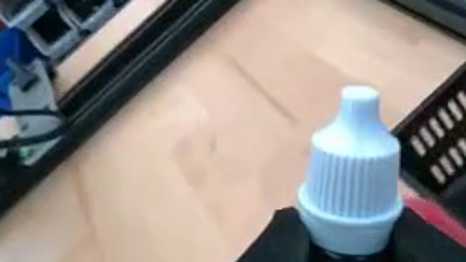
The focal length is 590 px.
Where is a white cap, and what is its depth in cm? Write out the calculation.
Pixel: (347, 194)
Edge pixels: (350, 87), (350, 253)
Size in the image = 253 − 87 = 166 px
Physical size ≈ 2.6 cm
Depth = focal length × physical size ÷ size in the image = 590 × 2.6 ÷ 166 = 9.2 cm
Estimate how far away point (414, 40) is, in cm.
41.5
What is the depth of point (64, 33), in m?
2.092
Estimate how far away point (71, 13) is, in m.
2.064
